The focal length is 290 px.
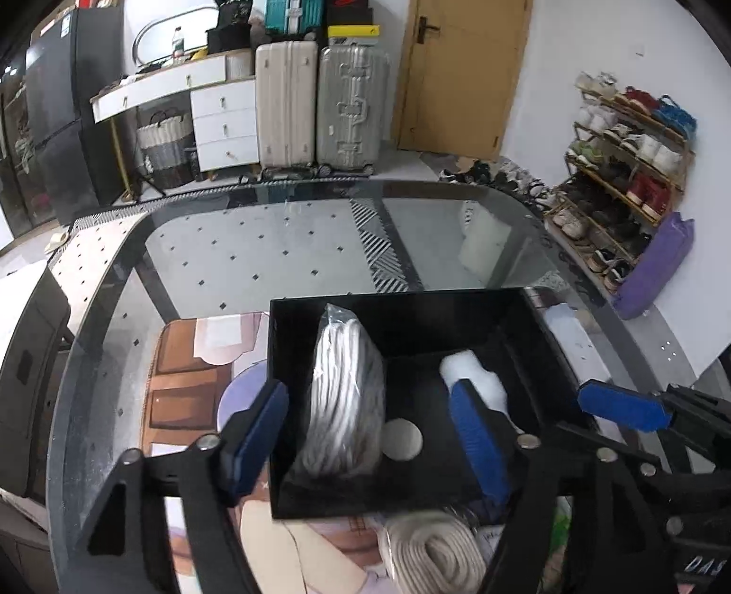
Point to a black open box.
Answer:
[394,302]

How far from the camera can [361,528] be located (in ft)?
0.44

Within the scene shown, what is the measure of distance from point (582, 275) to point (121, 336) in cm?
59.4

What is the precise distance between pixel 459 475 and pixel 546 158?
211.1 centimetres

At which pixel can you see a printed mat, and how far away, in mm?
(181, 400), 178 mm

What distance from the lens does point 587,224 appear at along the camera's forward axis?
125.3 centimetres

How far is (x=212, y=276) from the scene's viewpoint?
0.30m

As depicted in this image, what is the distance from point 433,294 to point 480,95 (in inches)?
88.31

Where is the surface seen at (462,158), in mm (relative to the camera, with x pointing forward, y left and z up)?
(1984, -742, 1074)

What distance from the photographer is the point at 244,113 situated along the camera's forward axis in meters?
1.16

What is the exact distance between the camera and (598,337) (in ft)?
0.86

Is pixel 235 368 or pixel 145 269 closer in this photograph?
pixel 235 368

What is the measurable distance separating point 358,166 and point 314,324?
4.903ft

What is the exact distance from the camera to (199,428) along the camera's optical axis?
0.17 metres

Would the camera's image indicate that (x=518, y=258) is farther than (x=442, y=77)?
No

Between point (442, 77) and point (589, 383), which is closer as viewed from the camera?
point (589, 383)

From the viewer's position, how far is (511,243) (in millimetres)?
415

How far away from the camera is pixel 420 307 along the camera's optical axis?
0.18 metres

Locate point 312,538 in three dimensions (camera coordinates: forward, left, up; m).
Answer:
(0.127, 0.032, -0.144)
